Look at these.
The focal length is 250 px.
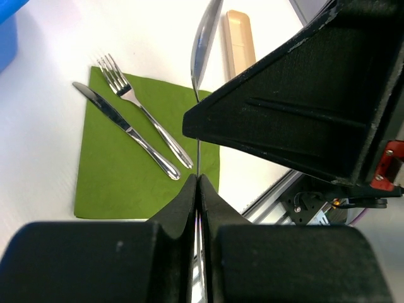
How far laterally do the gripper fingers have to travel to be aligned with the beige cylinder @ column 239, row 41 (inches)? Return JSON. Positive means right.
{"right_in": 2.9}
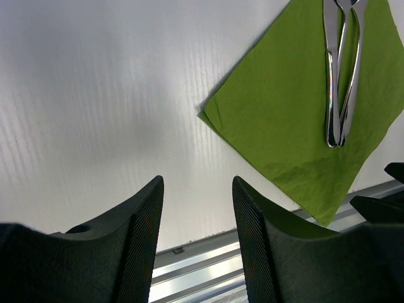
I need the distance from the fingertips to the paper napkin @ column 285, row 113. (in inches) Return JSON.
{"estimate_in": 4.9}
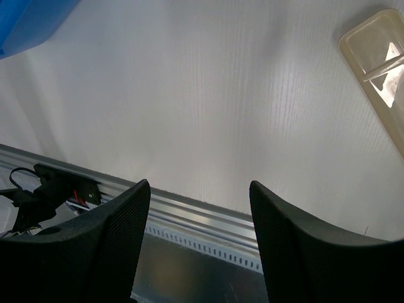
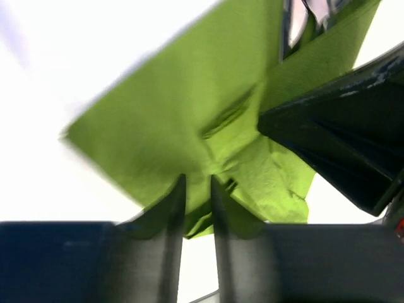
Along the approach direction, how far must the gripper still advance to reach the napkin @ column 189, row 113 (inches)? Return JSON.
{"estimate_in": 1.0}
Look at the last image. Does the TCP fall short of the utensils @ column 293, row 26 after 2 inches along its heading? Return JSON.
{"estimate": true}
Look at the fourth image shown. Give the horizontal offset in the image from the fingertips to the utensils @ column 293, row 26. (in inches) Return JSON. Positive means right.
{"right_in": 2.3}
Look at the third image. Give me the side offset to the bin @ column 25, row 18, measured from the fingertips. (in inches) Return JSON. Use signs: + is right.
{"right_in": -7.6}
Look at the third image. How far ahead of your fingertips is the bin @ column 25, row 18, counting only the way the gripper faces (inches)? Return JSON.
{"estimate_in": 7.9}
